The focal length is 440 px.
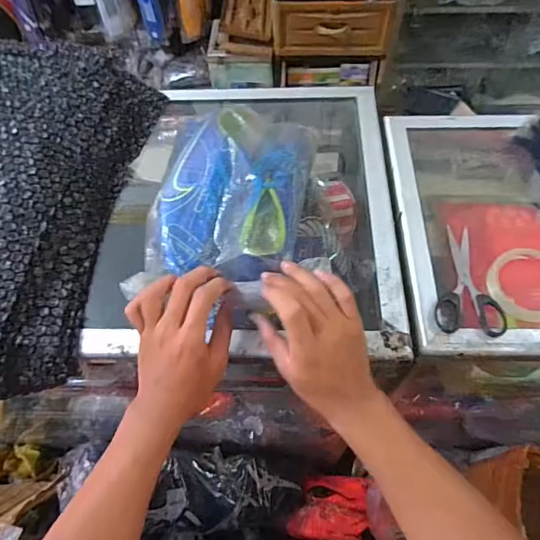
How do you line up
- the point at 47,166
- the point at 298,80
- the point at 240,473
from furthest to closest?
the point at 298,80, the point at 240,473, the point at 47,166

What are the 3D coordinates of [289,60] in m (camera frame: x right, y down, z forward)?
(0.074, -0.790, 1.657)

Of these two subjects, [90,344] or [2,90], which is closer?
[90,344]

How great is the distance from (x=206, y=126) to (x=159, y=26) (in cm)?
151.3

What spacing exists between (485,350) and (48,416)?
3.471ft

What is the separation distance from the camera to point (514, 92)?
1.890m

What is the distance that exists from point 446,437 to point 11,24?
2302 mm

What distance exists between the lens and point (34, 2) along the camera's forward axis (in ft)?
5.475

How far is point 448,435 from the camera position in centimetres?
136.7

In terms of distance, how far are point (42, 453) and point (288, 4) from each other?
1.529 meters

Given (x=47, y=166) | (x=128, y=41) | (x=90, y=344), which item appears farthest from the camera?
(x=128, y=41)

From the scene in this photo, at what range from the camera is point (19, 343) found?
464 mm

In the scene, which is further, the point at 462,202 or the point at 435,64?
the point at 435,64

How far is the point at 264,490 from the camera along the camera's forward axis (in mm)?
1072

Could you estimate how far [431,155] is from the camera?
1.855m

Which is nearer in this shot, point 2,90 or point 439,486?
point 439,486

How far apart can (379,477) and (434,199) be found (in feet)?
1.784

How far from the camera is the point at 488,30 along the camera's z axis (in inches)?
66.76

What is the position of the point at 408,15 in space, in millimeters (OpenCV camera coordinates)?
(500, -918, 1584)

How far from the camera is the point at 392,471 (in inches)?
15.98

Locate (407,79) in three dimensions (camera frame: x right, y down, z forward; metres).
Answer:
(0.564, -0.781, 1.797)

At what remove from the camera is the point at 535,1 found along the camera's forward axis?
1.596 m

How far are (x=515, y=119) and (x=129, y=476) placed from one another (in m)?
0.669
